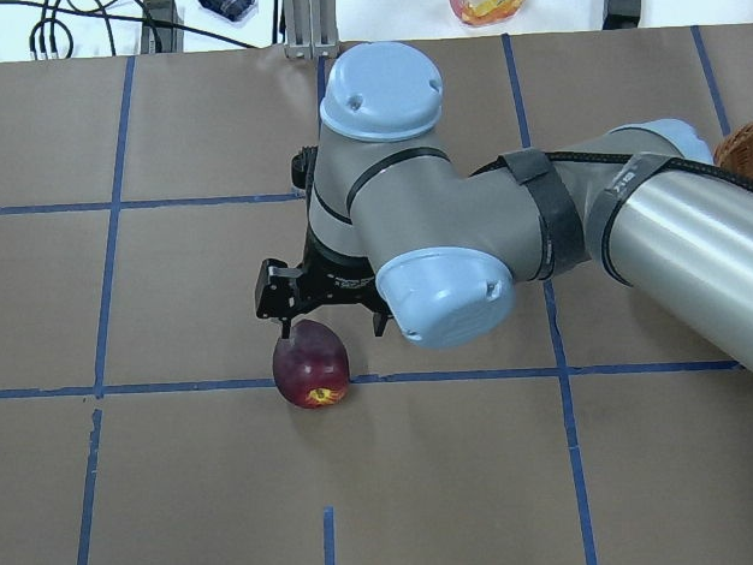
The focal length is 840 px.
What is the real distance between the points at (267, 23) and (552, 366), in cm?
68.2
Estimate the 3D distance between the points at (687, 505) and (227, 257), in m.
0.545
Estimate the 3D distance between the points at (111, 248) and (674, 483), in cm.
65.5
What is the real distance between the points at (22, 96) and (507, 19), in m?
0.667
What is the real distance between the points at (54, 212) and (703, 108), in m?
0.779
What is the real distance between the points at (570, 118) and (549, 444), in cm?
42.1
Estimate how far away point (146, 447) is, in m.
0.865
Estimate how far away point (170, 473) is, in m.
0.853
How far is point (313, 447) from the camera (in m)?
0.857
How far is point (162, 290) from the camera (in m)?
0.942
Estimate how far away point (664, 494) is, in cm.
81.6
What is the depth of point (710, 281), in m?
0.420
